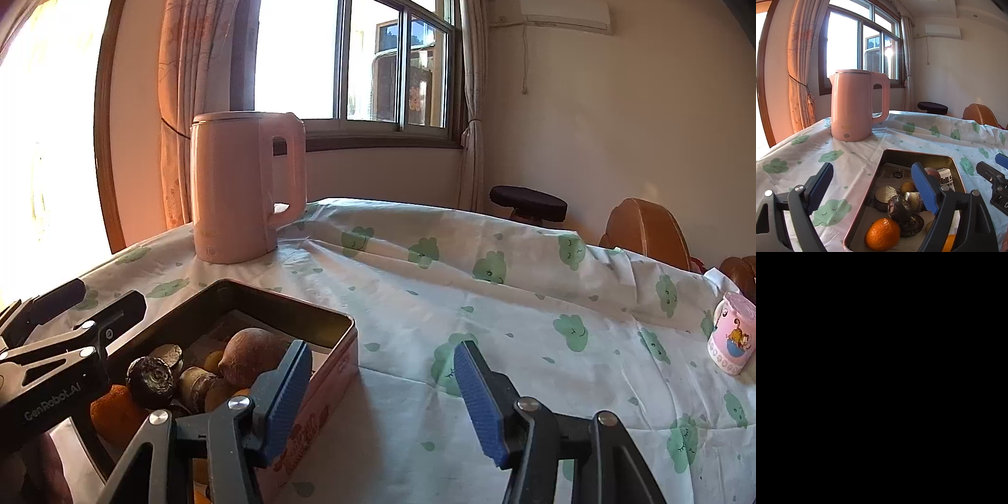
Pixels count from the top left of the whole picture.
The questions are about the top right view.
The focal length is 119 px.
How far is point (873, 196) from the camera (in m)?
0.178
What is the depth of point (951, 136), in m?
0.368
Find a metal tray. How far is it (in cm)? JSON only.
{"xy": [916, 153], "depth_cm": 22.4}
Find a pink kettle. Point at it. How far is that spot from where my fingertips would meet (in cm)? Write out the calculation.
Where the fingertips would meet: at (871, 163), depth ≈ 13.1 cm
Pink kettle: at (854, 105), depth ≈ 33.2 cm
Forward = object depth - fingertip depth = 33.2 - 13.1 = 20.1 cm
Right of the fingertips ≈ -5.0 cm
Down from the fingertips ≈ -11.4 cm
Distance = sqrt(forward^2 + right^2 + down^2) = sqrt(20.1^2 + (-5.0)^2 + (-11.4)^2) = 23.6 cm
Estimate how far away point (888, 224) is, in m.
0.099
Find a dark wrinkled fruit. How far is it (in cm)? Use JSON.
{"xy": [898, 206], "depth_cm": 11.3}
